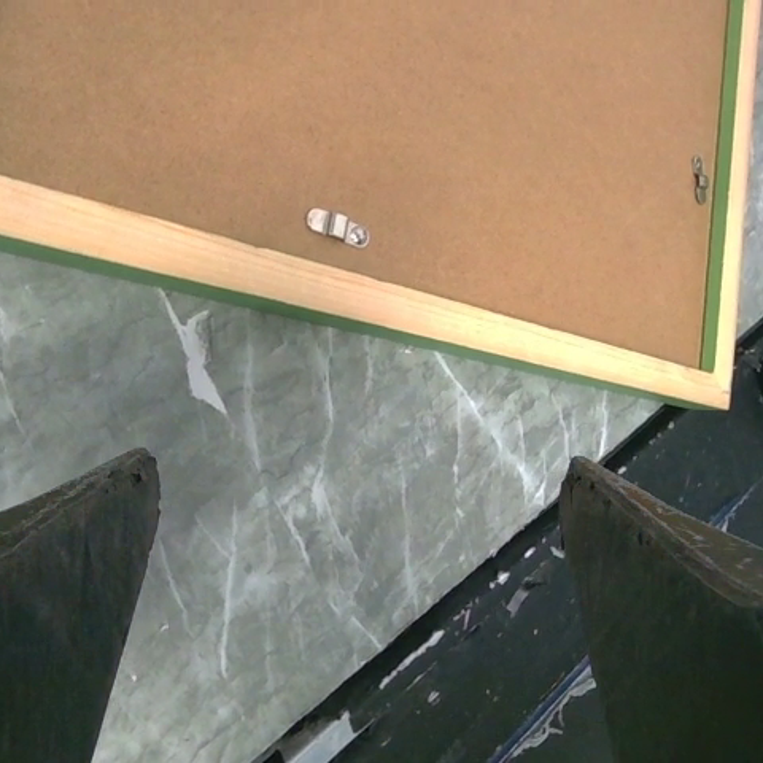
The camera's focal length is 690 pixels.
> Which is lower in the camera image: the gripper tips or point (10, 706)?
point (10, 706)
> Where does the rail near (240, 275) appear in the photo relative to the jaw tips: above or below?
above
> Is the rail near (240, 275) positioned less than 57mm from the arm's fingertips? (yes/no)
no
